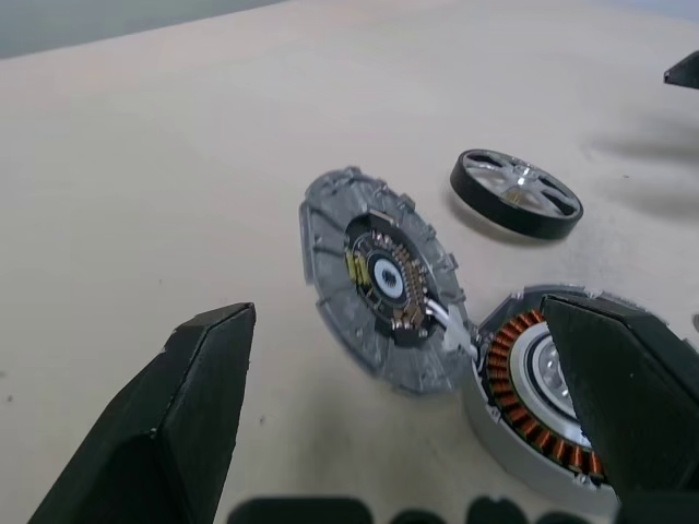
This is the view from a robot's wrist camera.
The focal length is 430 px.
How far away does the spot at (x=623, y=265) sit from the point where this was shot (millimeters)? 236
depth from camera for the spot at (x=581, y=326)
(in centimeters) 8.5
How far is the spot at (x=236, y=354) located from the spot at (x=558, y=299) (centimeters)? 7.0
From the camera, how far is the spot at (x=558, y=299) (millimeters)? 94
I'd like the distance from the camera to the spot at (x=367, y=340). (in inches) 5.0
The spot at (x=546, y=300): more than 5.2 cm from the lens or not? Yes
